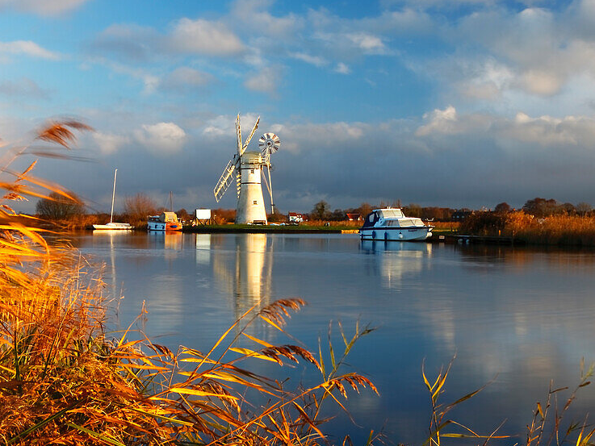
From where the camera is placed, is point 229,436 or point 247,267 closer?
point 229,436

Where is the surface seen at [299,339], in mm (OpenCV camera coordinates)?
(30, 1172, 6468)

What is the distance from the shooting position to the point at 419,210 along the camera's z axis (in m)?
72.0

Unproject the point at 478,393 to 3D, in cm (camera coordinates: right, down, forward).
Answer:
(132, 125, 462)

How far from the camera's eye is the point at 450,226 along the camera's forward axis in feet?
195

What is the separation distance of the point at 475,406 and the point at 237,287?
830 cm

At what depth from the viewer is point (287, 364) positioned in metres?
5.36

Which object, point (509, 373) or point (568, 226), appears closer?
point (509, 373)

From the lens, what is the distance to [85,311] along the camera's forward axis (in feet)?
13.1

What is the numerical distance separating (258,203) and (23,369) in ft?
193

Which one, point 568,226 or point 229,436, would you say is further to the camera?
point 568,226

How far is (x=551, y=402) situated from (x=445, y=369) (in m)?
1.07

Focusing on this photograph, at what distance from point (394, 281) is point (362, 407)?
31.1ft

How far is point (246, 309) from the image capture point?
8.94 metres

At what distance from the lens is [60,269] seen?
3.88m

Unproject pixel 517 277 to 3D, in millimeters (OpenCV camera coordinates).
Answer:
(4878, 1220, 13916)

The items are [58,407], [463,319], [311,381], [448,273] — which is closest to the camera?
[58,407]

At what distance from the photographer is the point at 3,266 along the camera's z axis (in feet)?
8.52

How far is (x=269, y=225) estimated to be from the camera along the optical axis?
61.8 meters

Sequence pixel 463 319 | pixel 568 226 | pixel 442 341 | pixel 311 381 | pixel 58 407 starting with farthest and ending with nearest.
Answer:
pixel 568 226 → pixel 463 319 → pixel 442 341 → pixel 311 381 → pixel 58 407

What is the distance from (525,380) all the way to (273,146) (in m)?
58.2

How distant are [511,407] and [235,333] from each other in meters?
3.22

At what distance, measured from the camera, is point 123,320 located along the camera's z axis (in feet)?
24.7
